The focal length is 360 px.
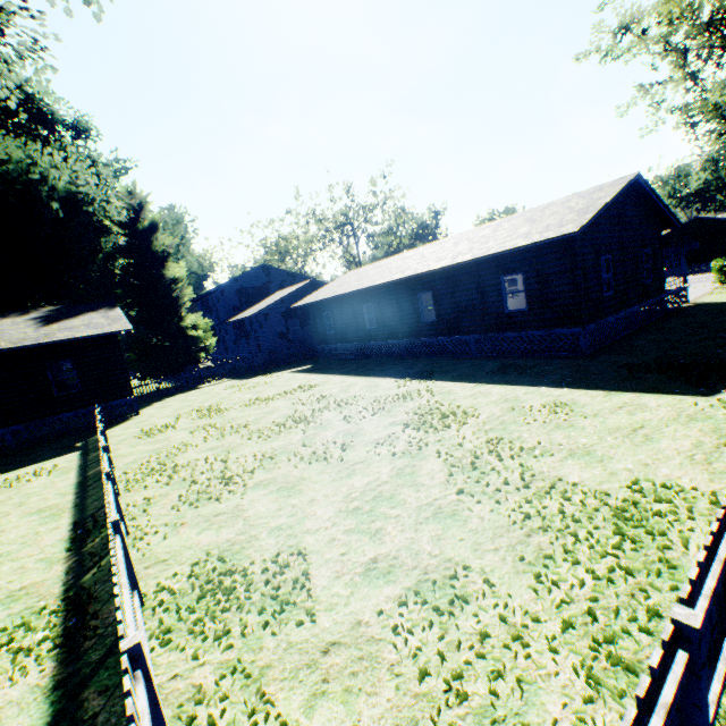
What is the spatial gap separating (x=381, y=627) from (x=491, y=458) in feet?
13.4

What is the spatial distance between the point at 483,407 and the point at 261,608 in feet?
24.8

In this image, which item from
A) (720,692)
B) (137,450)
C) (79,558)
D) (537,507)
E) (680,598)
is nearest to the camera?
(680,598)

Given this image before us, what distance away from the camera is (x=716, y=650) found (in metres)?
2.62

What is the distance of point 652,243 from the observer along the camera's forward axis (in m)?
18.2

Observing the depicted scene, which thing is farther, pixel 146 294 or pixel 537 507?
pixel 146 294

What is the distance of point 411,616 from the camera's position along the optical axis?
12.5ft

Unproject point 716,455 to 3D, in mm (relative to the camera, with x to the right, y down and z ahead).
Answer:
(5593, 1463, 5746)

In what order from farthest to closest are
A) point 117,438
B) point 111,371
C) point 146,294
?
point 146,294
point 111,371
point 117,438

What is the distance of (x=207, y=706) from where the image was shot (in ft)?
10.9

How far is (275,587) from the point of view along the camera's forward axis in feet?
15.2

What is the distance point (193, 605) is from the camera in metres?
4.65

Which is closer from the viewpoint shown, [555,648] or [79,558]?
[555,648]

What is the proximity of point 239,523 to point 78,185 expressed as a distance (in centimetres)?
3330

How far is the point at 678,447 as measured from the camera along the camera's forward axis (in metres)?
6.18

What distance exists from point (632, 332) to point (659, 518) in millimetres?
14833

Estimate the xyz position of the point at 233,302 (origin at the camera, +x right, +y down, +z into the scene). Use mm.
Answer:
(-13888, -6489, 38812)

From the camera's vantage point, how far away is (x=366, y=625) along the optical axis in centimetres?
387

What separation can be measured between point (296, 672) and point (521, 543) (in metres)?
2.97

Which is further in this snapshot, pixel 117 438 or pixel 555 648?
pixel 117 438

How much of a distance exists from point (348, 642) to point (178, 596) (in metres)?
2.61

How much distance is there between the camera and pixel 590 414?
325 inches

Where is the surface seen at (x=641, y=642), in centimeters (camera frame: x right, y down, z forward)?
(243, 244, 317)
